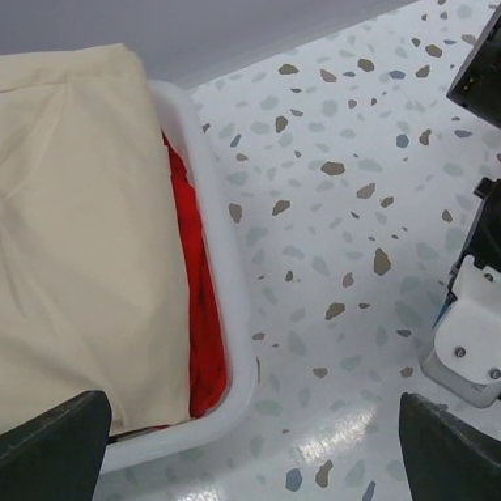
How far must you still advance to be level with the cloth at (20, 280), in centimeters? That'd be 11.1 cm.
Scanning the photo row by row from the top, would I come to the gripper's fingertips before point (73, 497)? Yes.
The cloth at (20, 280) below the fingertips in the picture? No.
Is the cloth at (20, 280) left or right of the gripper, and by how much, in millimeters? Approximately 127 mm to the left.
